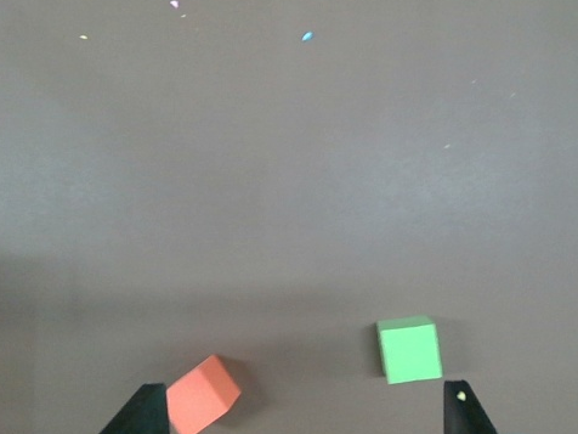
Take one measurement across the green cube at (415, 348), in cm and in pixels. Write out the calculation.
True size ≈ 6.1 cm
Edges: (381, 353), (437, 345)
Size in the image = √((437 − 381)² + (353 − 345)²) = 57 px
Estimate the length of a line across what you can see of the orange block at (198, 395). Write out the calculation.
True size ≈ 5.8 cm
Edges: (184, 376), (215, 418)
Size in the image = √((215 − 184)² + (418 − 376)²) = 52 px
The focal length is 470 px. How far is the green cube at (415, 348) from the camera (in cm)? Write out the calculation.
Distance from the camera = focal length × true size ÷ size in the image = 470 × 6.1 ÷ 57 = 50.3 cm
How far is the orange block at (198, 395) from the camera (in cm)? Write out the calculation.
Distance from the camera = focal length × true size ÷ size in the image = 470 × 5.8 ÷ 52 = 52.4 cm
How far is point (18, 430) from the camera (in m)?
0.59
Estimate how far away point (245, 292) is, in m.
0.58
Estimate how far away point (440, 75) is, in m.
0.58
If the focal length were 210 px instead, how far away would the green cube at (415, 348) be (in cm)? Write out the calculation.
Distance from the camera = focal length × true size ÷ size in the image = 210 × 6.1 ÷ 57 = 22.5 cm
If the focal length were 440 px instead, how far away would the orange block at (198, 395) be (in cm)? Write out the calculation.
Distance from the camera = focal length × true size ÷ size in the image = 440 × 5.8 ÷ 52 = 49.1 cm
